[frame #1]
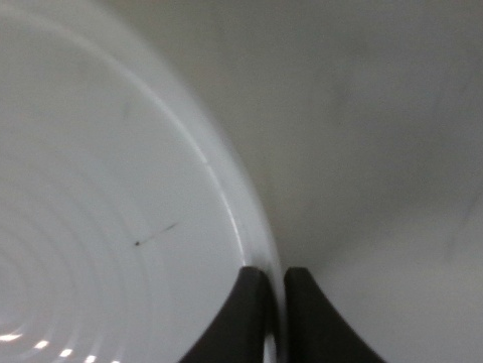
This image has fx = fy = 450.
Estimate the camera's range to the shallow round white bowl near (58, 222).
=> About 13.6 cm
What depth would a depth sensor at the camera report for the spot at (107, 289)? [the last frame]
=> About 13.9 cm
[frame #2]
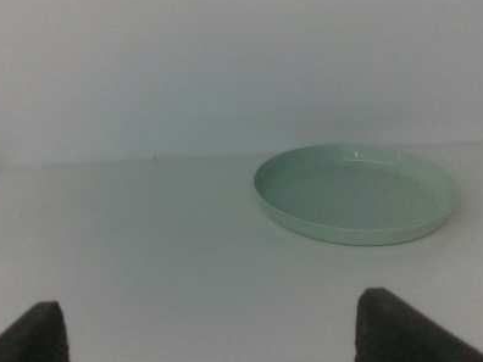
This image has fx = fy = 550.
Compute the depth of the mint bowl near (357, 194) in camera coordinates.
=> About 55.9 cm
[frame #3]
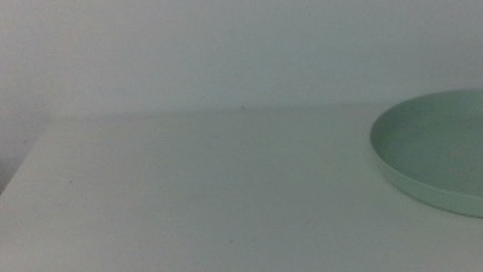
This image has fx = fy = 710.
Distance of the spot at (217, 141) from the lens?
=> About 61.0 cm
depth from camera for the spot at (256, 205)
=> About 50.5 cm
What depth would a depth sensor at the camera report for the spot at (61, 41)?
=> About 64.2 cm
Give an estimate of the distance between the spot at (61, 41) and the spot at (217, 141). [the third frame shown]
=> About 16.5 cm
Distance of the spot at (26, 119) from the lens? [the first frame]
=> About 13.1 cm
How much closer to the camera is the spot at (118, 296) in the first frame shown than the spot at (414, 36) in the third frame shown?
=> 48.8 cm
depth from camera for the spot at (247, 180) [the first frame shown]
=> About 13.4 cm
